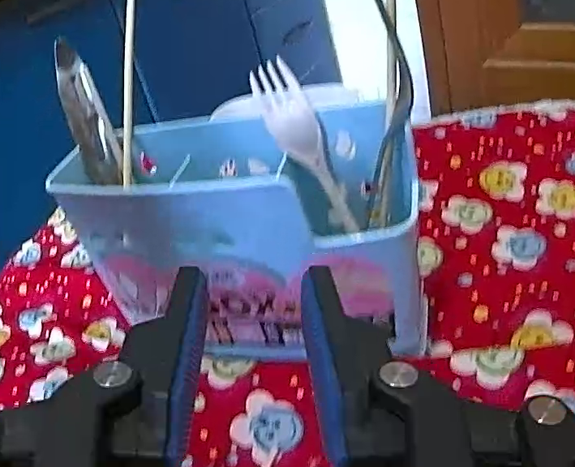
Which is closest to the camera between the surface at (199, 58) and the surface at (426, 112)? -> the surface at (199, 58)
Which of the surface at (572, 119) and the surface at (482, 306) is at the front, depth-wise? -> the surface at (482, 306)
quick q: the surface at (268, 56) farther from cam than the surface at (98, 288)? True or false? -> true
Measure how far the surface at (572, 119) and the surface at (98, 288) are from each other. -> 0.441 meters
